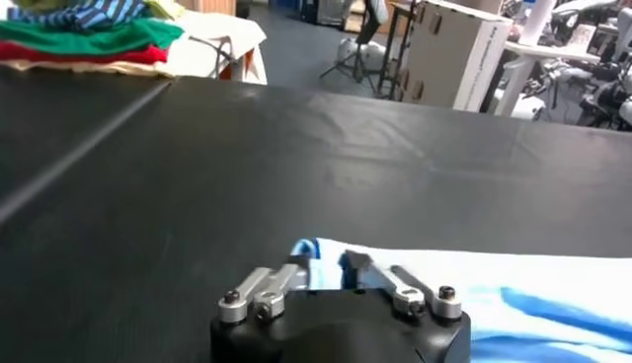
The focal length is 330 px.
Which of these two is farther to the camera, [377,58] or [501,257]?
[377,58]

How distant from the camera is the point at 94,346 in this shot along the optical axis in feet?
0.569

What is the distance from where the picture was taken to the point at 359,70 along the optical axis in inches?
138.33

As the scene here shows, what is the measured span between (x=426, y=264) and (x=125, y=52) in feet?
1.701

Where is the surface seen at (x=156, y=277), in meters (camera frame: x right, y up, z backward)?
(-0.106, -0.063, -0.213)

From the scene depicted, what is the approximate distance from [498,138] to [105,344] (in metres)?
0.500

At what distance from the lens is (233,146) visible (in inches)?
14.16

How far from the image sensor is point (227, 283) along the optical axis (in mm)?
216

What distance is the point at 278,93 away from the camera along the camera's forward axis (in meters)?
0.505

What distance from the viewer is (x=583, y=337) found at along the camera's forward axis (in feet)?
0.632

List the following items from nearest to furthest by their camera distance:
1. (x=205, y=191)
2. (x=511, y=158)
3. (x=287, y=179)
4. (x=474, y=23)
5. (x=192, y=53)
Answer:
(x=205, y=191) < (x=287, y=179) < (x=511, y=158) < (x=192, y=53) < (x=474, y=23)

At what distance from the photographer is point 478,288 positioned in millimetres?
246

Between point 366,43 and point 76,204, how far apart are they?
3.706 metres

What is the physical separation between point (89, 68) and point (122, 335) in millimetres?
468

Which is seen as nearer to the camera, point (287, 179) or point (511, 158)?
point (287, 179)

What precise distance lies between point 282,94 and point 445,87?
104.3 cm

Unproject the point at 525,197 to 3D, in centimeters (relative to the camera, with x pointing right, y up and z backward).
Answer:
(22.6, -1.6, -34.7)

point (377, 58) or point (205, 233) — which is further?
point (377, 58)

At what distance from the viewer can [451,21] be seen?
4.281 feet

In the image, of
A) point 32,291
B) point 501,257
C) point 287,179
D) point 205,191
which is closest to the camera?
point 32,291

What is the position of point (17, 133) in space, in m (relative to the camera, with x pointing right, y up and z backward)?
(-0.307, 0.050, -0.330)

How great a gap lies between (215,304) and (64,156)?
0.760ft

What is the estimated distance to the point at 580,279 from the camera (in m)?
0.234
